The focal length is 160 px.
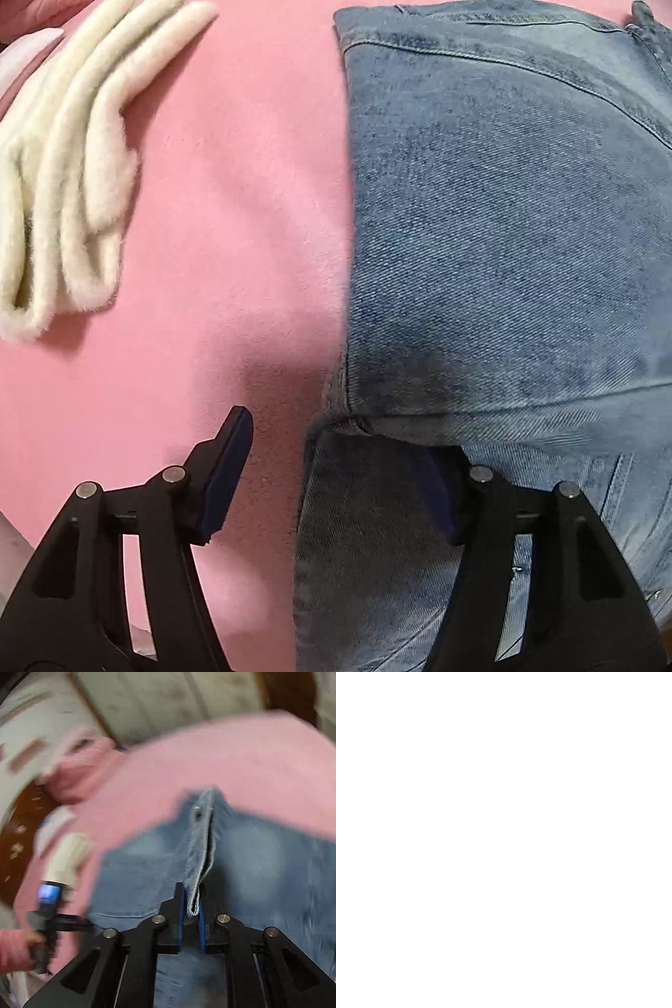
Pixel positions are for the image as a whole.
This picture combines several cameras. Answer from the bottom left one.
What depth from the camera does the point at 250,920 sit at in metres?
0.196

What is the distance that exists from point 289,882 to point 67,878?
624mm

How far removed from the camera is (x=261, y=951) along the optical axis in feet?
0.179

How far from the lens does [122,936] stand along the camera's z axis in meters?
0.070

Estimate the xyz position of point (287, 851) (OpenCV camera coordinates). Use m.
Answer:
(0.215, 0.019, 0.227)

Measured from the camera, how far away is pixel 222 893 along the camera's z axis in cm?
23.9

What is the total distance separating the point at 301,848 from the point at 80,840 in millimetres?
681

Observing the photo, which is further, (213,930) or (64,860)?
(64,860)

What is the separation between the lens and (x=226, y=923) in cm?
7.2

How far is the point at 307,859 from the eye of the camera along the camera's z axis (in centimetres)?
20.1

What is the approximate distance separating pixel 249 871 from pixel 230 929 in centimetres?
20.1

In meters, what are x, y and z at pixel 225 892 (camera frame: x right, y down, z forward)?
(0.094, 0.085, 0.239)

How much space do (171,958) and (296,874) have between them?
0.864ft

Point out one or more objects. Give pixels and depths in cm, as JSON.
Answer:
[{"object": "denim jacket", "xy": [260, 863], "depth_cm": 23.8}]

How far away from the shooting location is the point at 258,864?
239 millimetres

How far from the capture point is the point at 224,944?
6.1 centimetres

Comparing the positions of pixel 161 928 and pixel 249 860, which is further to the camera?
pixel 249 860

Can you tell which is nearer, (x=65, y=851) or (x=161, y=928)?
(x=161, y=928)
